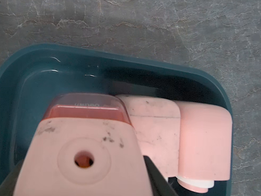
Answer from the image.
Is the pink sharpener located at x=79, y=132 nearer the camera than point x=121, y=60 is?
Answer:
Yes.
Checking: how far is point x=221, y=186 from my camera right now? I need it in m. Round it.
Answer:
~0.23 m.
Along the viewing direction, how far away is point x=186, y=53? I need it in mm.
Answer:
~286 mm.
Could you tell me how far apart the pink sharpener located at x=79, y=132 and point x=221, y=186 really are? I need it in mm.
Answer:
~206 mm.
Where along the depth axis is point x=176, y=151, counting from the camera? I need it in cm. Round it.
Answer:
~18 cm.
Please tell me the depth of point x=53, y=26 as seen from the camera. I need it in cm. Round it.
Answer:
~20 cm.
